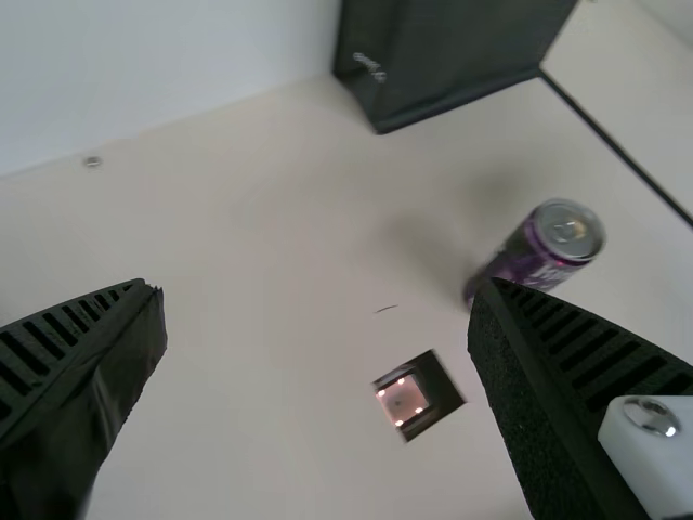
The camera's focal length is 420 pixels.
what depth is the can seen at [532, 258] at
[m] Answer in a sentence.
Along the camera's viewing axis, the can seen at [532, 258] is 0.329 m out.
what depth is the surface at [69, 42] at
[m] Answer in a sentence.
Along the camera's viewing axis, the surface at [69, 42] is 0.374 m out.
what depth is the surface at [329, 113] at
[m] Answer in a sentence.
Along the camera's viewing axis, the surface at [329, 113] is 0.541 m out.
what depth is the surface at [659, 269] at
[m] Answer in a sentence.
Along the camera's viewing axis, the surface at [659, 269] is 0.495 m out.
